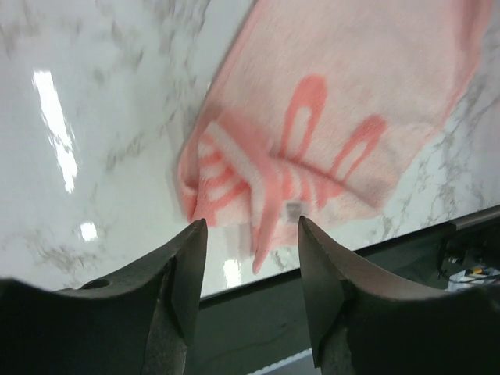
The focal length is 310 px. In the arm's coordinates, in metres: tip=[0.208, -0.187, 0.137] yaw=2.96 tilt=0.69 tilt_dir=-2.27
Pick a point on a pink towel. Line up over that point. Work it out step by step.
Pink towel: pixel (330, 91)
Where the gripper would land: (201, 177)
Error right in the image ≈ 0.123 m
Error up in the image ≈ 0.065 m
Image right, in the arm's axes = (cos(yaw), sin(yaw)) = (cos(2.96), sin(2.96)) = (-0.984, 0.181)
Image up, in the arm's axes = (-sin(yaw), cos(yaw)) = (-0.181, -0.984)
Move = error right * image right + error up * image up = 0.123 * (-0.984, 0.181) + 0.065 * (-0.181, -0.984) = (-0.133, -0.042) m
Target = tip + move = (0.208, -0.187) + (-0.133, -0.042) = (0.075, -0.229) m
Length of the move = sqrt((-0.133)^2 + (-0.042)^2) = 0.139 m
Lined up to begin with (within 0.02 m)? 0.139 >= 0.02, so no
